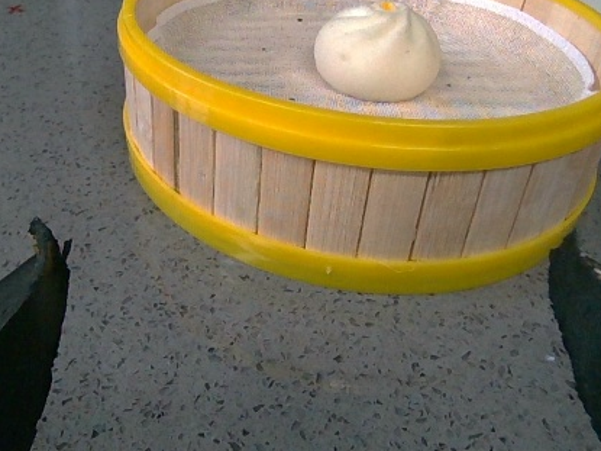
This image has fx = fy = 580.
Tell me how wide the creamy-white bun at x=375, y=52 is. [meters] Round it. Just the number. 0.06
